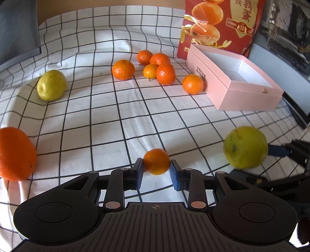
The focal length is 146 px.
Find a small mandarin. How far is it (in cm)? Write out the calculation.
Position in the image: (156, 161)
Endpoints: (153, 148), (159, 174)
Size in the image = sqrt((159 - 153)^2 + (174 - 148)^2) = 27 px
True size ≈ 2.7 cm
Depth = focal length * true size / size in the image = 146 * 2.7 / 27 = 14.6 cm
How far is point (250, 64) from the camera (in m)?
0.345
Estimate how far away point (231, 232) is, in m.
0.039
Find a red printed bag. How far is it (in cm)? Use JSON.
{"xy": [219, 25], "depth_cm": 30.5}
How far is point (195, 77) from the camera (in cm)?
26.3
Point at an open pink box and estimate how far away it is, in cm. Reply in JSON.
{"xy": [250, 93], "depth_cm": 23.2}
